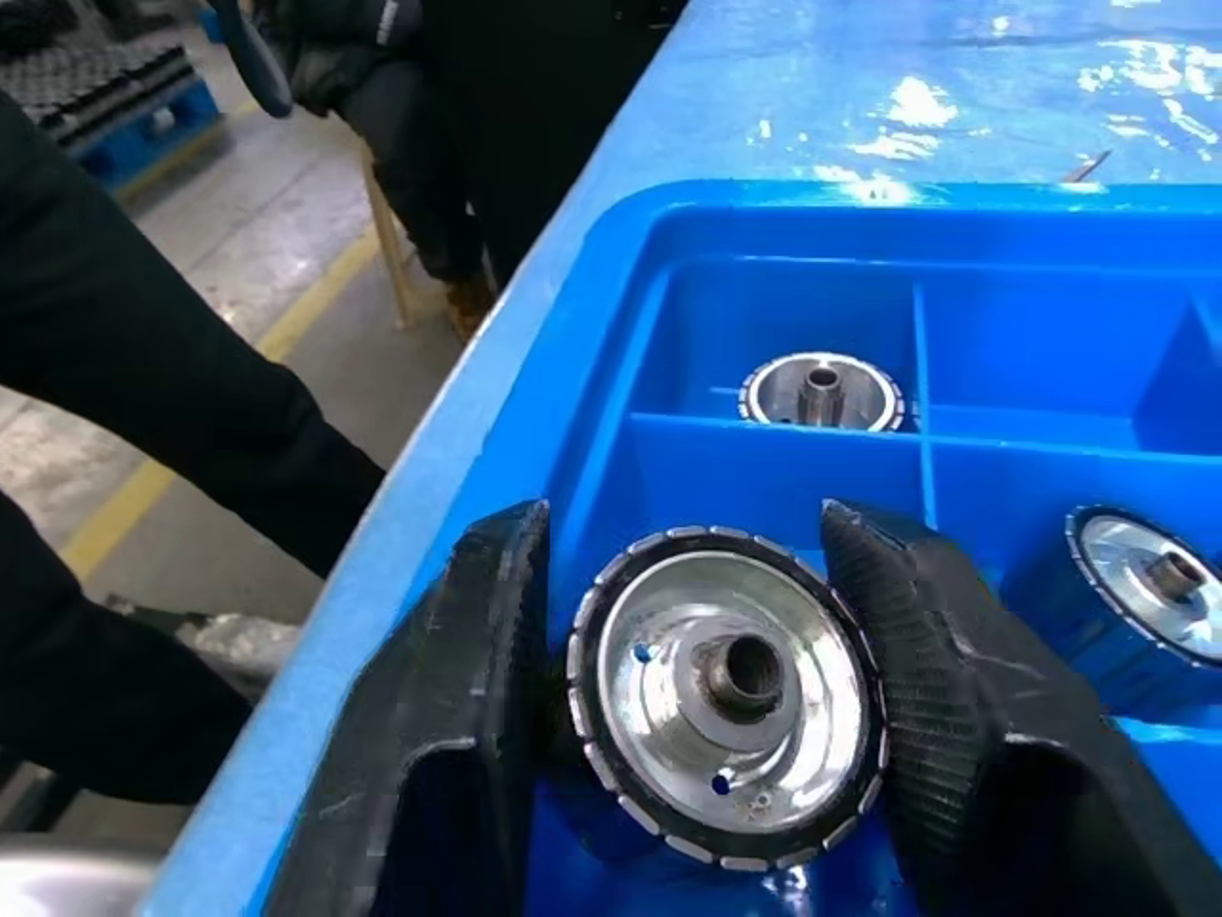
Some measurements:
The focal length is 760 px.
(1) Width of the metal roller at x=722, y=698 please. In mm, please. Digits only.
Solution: 33
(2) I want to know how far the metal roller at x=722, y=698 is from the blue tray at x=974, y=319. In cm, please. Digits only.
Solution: 12.4
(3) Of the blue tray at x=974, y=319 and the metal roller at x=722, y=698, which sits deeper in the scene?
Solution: blue tray
